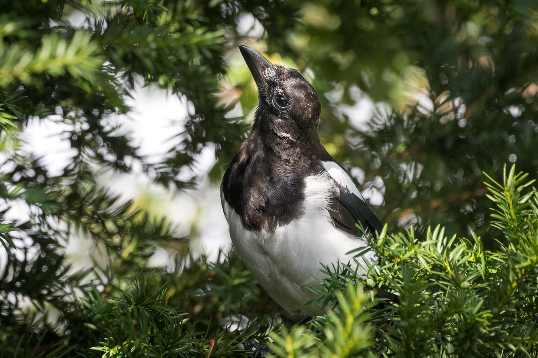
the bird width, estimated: 8.8 centimetres
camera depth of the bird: 44.4 centimetres
